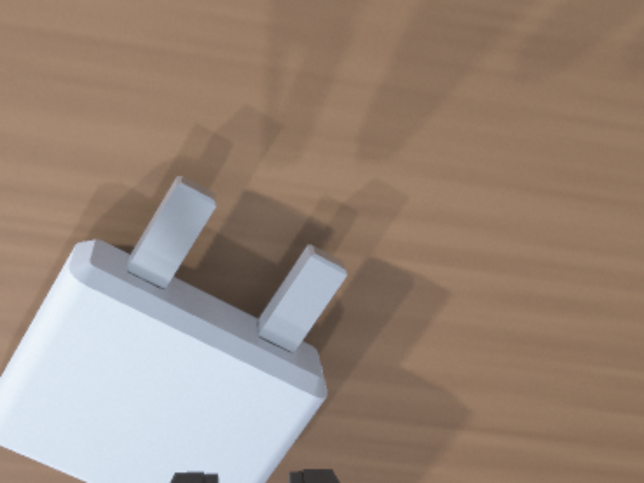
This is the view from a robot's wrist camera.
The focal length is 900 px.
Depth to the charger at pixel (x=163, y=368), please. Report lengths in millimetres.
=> About 130 millimetres.
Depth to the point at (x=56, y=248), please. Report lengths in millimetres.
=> About 135 millimetres.
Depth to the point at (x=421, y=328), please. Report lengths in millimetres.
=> About 148 millimetres.
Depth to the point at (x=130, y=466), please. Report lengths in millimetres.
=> About 136 millimetres.
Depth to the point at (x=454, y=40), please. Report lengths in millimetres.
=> About 129 millimetres.
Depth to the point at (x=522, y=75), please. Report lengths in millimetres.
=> About 133 millimetres.
